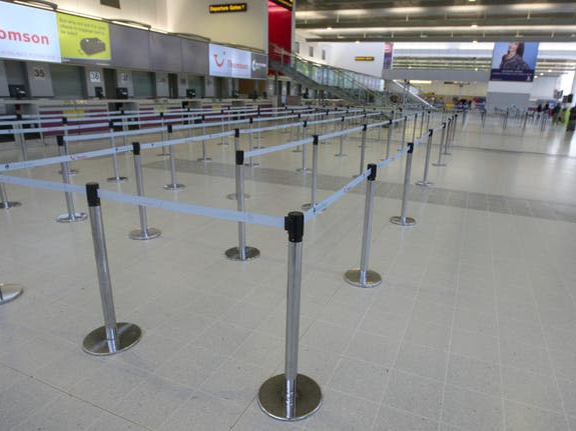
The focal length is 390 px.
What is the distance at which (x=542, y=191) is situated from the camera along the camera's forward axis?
6272 millimetres

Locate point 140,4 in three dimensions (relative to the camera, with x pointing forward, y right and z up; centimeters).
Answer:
(1526, -563, 809)

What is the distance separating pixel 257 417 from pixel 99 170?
6.30 m

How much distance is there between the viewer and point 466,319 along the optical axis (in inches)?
104

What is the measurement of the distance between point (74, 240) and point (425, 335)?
3284 mm

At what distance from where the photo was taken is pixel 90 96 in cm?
1157

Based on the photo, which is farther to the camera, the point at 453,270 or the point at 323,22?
the point at 323,22

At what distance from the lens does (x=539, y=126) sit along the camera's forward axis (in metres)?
20.6

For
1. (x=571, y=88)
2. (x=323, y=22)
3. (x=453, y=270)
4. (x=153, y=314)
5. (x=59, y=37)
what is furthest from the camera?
(x=571, y=88)

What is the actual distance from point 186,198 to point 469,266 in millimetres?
3613

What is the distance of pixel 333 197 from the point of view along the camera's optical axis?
2.48m

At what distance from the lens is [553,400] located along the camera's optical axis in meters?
1.93

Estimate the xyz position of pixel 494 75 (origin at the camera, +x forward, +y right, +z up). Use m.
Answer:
(24.34, 12.98, 8.81)

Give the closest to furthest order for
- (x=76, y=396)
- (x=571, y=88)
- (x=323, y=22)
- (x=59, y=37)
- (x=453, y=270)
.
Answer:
1. (x=76, y=396)
2. (x=453, y=270)
3. (x=59, y=37)
4. (x=323, y=22)
5. (x=571, y=88)

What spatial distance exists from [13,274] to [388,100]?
57.1 ft

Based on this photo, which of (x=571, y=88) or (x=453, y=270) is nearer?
(x=453, y=270)

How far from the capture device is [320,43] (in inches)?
1299

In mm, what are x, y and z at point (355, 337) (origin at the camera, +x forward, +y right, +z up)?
(2429, 417, -758)

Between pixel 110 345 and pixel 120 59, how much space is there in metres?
11.4

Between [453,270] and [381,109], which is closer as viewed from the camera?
[453,270]

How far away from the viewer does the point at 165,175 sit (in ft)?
22.0

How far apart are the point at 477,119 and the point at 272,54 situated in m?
14.2

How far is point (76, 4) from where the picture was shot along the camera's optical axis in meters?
12.5
